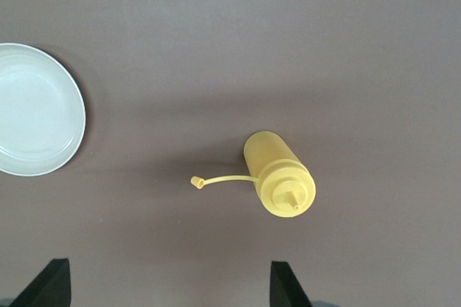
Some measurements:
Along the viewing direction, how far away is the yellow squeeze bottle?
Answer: about 0.345 m
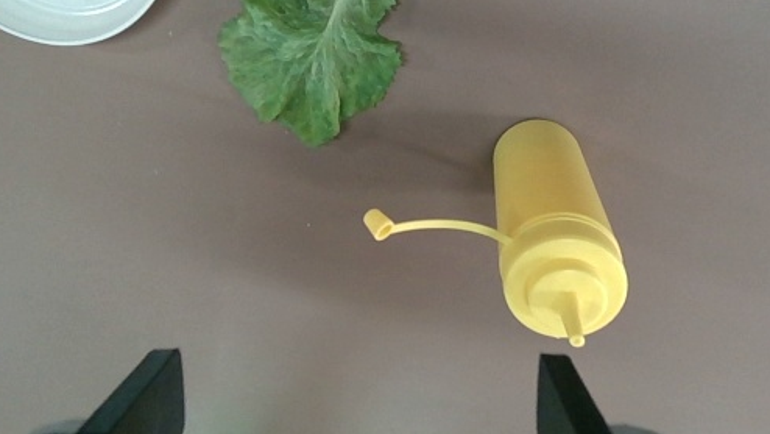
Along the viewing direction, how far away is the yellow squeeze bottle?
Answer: about 0.260 m
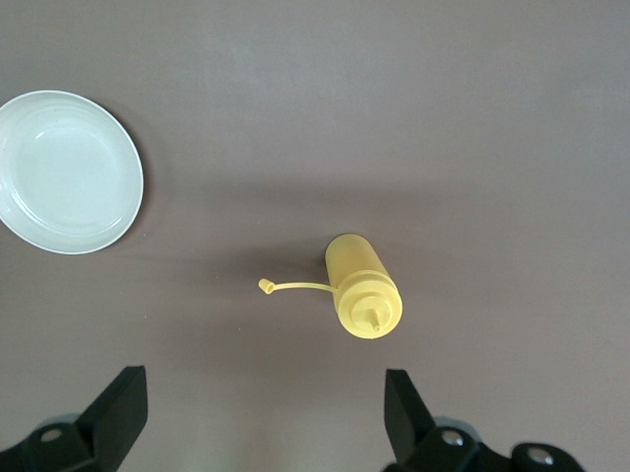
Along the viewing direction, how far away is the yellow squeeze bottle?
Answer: about 0.354 m
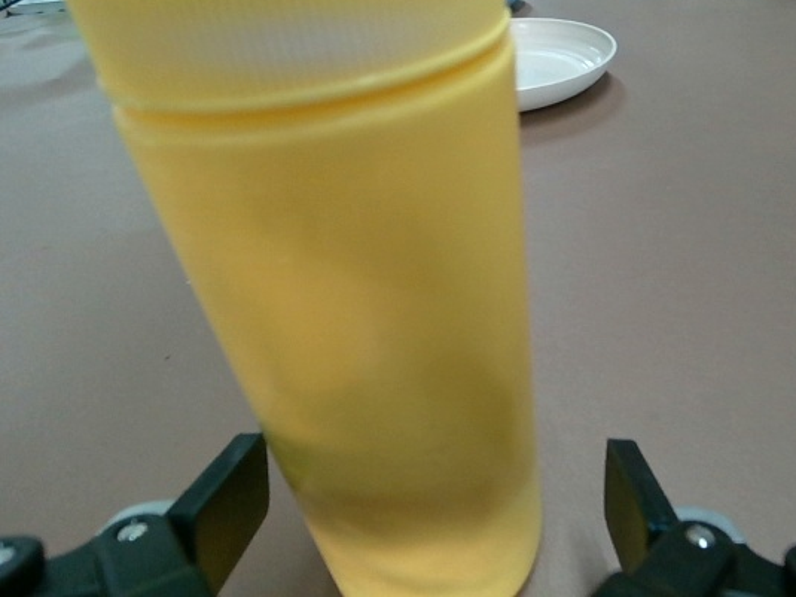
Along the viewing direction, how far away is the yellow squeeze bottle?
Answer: about 0.068 m
